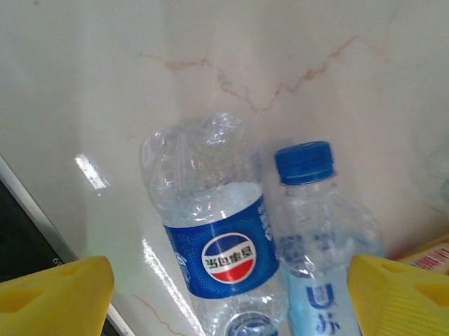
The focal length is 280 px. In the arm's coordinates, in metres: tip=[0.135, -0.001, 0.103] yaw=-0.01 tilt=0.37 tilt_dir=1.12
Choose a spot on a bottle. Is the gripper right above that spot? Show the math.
Bottle: pixel (201, 174)
Where the gripper would land: (217, 234)
Error right in the image ≈ -0.005 m
Error up in the image ≈ 0.028 m
Image right, in the arm's axes = (cos(yaw), sin(yaw)) = (cos(-0.01), sin(-0.01)) = (1.000, -0.010)
Image up, in the arm's axes = (-sin(yaw), cos(yaw)) = (0.010, 1.000)
Move = error right × image right + error up × image up = -0.005 × (1.000, -0.010) + 0.028 × (0.010, 1.000) = (-0.005, 0.028) m
Goal = tip + move = (0.135, -0.001) + (-0.005, 0.028) = (0.130, 0.027) m
Distance to move = √((-0.005)² + 0.028²) = 0.028 m
Lined up (within 0.02 m)? 0.028 ≥ 0.02, so no
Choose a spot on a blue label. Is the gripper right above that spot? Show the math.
Blue label: pixel (225, 257)
Where the gripper would land: (217, 234)
Error right in the image ≈ 0.004 m
Error up in the image ≈ -0.012 m
Image right, in the arm's axes = (cos(yaw), sin(yaw)) = (cos(-0.01), sin(-0.01)) = (1.000, -0.010)
Image up, in the arm's axes = (-sin(yaw), cos(yaw)) = (0.010, 1.000)
Move = error right × image right + error up × image up = 0.004 × (1.000, -0.010) + (-0.012) × (0.010, 1.000) = (0.004, -0.012) m
Goal = tip + move = (0.135, -0.001) + (0.004, -0.012) = (0.139, -0.013) m
Distance to move = √(0.004² + (-0.012)²) = 0.013 m
Lined up (within 0.02 m)? 0.013 < 0.02, so yes
